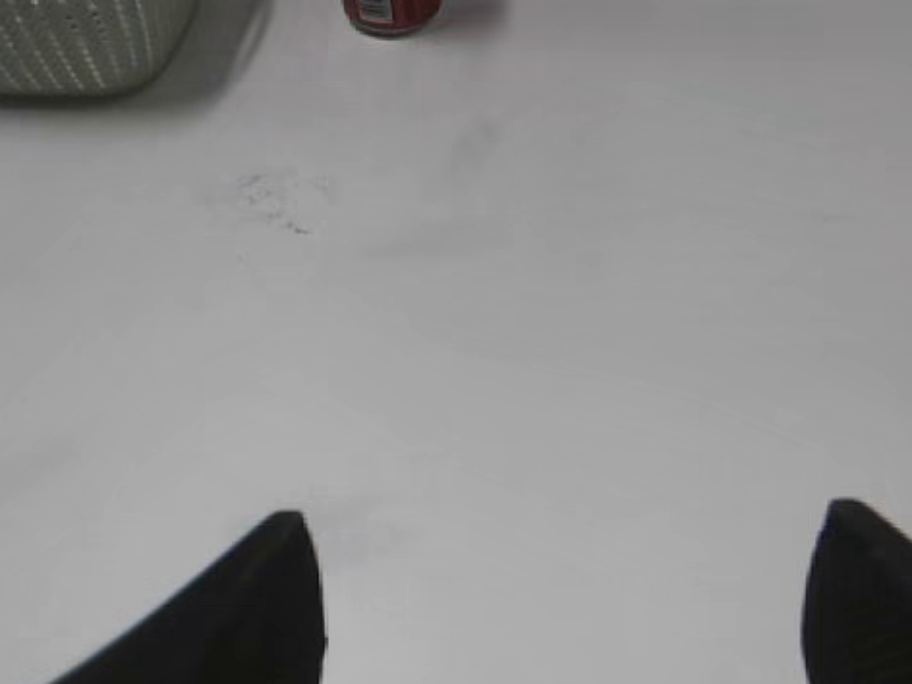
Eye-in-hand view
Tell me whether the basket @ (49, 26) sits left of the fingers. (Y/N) Y
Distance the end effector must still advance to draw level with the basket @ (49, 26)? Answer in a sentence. The gripper's remaining advance to be level with the basket @ (49, 26) is 37.4 cm.
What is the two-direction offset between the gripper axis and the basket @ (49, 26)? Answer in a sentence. To center the basket @ (49, 26) on the tool axis, the gripper moves 23.2 cm to the left and 4.2 cm up.
